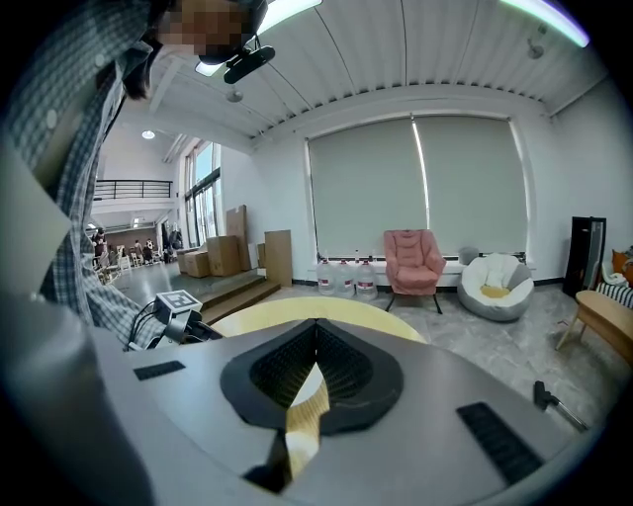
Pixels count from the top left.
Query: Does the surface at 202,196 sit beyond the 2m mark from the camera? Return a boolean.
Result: true
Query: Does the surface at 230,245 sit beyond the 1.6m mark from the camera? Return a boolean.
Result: true
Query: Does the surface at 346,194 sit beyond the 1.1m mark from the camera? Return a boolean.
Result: true
